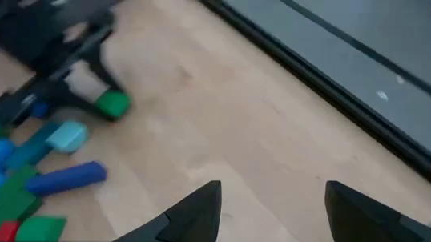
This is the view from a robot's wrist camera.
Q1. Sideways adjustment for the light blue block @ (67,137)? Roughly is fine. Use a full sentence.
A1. Taken left-right from the claw, the light blue block @ (67,137) is located 230 mm left.

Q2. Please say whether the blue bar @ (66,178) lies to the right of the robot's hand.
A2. No

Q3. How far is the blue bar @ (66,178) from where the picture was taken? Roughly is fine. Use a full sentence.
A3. The photo places the blue bar @ (66,178) at a depth of 281 mm.

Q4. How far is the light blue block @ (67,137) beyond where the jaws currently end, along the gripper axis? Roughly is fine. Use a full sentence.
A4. The gripper's remaining advance to be level with the light blue block @ (67,137) is 199 mm.

